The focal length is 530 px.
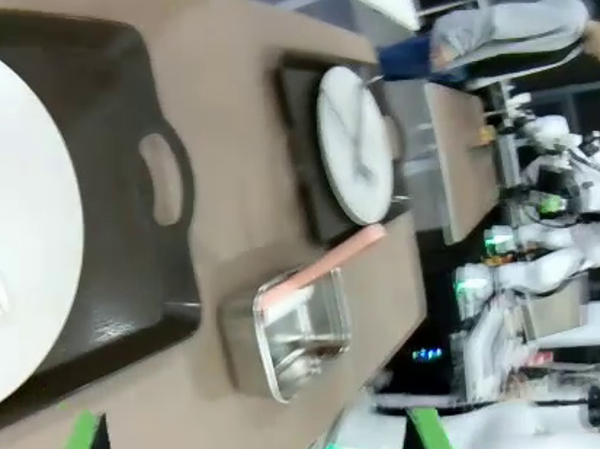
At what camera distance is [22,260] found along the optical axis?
322mm

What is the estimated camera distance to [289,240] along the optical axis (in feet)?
2.18

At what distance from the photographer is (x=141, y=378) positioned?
1.388 ft

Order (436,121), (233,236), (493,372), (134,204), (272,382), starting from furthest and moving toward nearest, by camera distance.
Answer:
(493,372), (436,121), (233,236), (272,382), (134,204)

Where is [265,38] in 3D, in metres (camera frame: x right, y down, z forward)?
(-0.043, -0.252, 0.685)

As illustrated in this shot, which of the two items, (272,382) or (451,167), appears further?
(451,167)

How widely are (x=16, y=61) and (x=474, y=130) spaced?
2.56 meters

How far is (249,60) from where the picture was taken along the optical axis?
641 millimetres

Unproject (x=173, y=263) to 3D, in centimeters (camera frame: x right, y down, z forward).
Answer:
(-11.2, 3.4, 45.9)

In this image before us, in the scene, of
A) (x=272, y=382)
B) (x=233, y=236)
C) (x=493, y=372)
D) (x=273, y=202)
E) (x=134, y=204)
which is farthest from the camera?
(x=493, y=372)

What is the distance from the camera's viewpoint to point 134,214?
17.27 inches

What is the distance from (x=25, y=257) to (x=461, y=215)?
1.93 m

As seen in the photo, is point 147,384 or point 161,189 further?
point 161,189

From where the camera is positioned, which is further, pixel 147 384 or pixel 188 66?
pixel 188 66

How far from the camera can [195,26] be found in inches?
21.94

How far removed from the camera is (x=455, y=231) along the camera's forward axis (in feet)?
6.47

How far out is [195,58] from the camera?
0.55m

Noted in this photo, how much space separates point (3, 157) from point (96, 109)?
0.377 ft

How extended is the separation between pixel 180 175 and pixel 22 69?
0.551 ft

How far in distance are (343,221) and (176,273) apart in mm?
391

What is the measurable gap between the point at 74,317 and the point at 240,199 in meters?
0.26

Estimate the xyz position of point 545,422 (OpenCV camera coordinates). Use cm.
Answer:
(46.1, 34.9, 85.4)

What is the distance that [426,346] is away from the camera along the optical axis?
2.14m
